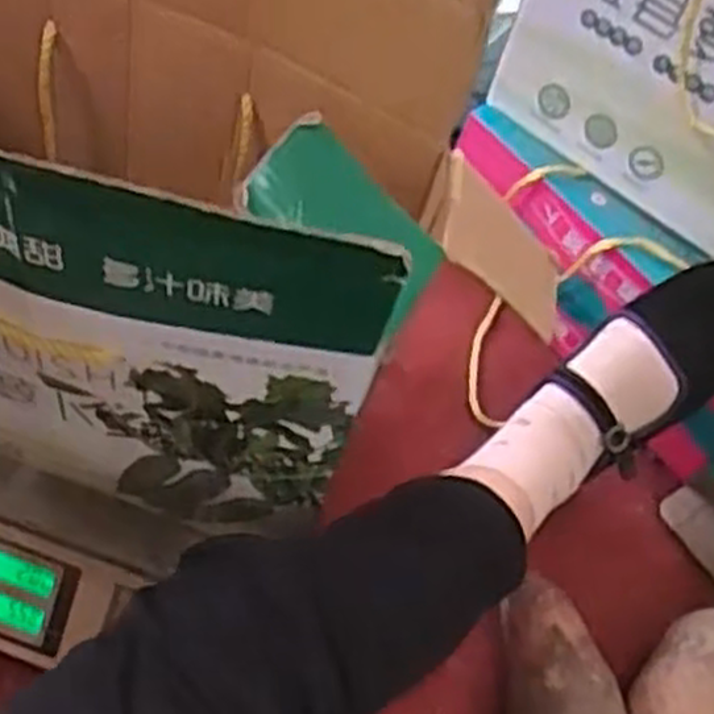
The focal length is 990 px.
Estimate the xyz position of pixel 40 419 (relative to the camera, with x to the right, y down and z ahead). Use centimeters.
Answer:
(-18.4, 3.6, 55.5)

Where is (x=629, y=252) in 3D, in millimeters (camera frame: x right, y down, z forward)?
(207, -77, 827)

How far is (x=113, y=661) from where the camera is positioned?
421 millimetres

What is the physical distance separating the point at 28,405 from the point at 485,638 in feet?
1.326

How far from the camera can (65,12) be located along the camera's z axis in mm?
555

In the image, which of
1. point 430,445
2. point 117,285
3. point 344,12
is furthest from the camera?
point 430,445

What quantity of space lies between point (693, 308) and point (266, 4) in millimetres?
404

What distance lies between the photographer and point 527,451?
28.76 inches

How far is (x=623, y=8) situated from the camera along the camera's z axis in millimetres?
770

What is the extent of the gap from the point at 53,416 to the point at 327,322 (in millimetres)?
209

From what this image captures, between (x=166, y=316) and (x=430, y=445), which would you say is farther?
(x=430, y=445)

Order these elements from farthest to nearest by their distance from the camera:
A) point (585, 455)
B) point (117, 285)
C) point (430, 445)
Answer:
point (430, 445), point (585, 455), point (117, 285)

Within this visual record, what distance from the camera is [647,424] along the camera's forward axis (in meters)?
0.771

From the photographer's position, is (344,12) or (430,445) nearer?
(344,12)

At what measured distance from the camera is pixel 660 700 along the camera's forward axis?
70.4cm

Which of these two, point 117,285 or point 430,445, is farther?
point 430,445

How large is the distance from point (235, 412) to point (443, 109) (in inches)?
7.04

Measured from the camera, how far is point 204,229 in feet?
1.189

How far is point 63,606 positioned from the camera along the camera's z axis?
2.223 feet

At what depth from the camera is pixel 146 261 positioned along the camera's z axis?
0.390 m

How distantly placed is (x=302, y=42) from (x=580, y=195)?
14.60 inches

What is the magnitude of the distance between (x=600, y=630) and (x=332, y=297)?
20.61 inches

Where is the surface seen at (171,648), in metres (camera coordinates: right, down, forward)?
(-0.083, 0.131, 0.427)
